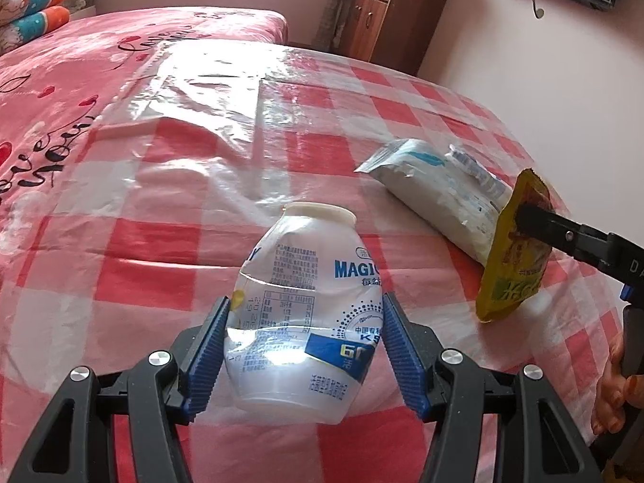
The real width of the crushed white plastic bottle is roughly 6 centimeters.
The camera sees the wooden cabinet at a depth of 126 centimeters.
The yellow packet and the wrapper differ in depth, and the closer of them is the yellow packet.
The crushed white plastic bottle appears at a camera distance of 11 centimeters.
